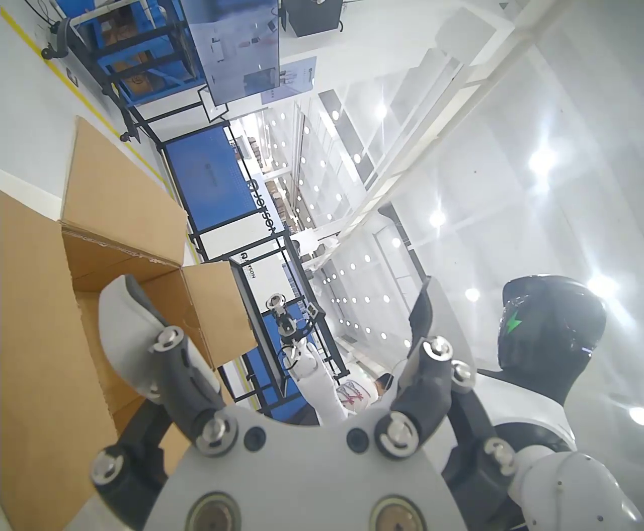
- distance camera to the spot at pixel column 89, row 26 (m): 1.86
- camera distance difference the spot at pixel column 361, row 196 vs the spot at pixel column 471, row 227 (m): 1.40
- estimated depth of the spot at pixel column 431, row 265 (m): 5.35
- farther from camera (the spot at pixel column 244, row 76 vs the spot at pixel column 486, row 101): spot at pixel column 486, row 101
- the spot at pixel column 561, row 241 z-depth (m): 3.69
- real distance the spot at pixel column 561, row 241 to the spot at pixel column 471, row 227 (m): 1.36
